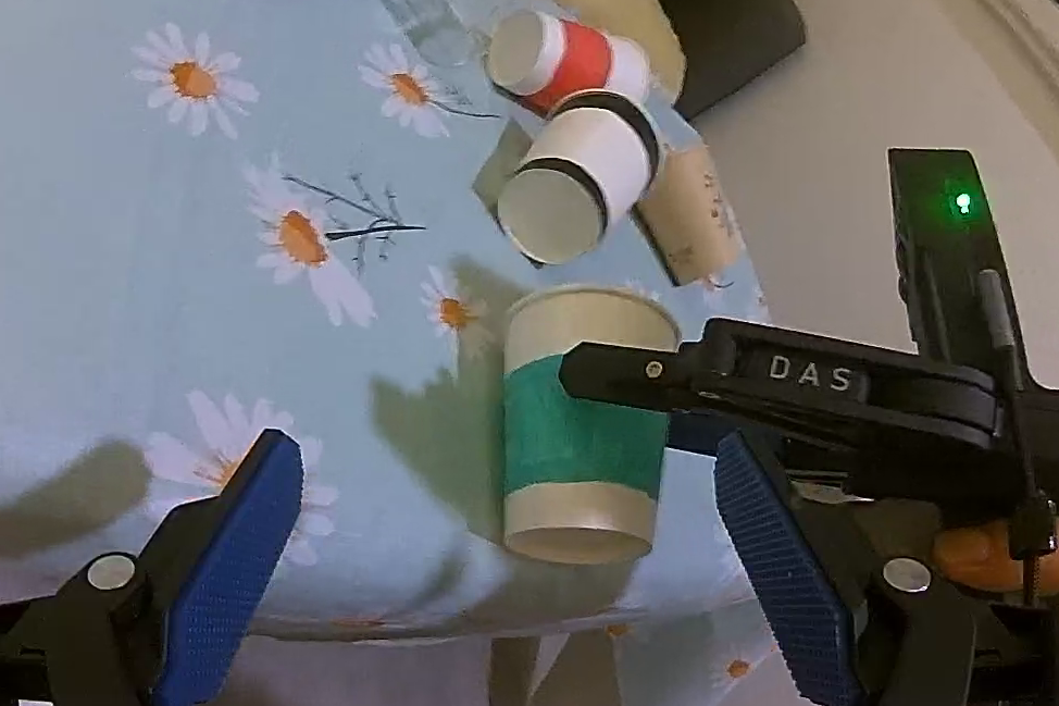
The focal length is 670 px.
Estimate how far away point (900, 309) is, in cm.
79.5
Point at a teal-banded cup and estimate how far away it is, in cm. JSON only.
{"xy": [578, 462], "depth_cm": 21.6}
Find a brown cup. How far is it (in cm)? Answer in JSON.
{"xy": [687, 218], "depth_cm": 45.4}
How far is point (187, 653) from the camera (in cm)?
6.5
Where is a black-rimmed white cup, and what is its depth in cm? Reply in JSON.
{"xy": [592, 163], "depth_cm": 32.4}
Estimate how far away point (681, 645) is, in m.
0.54
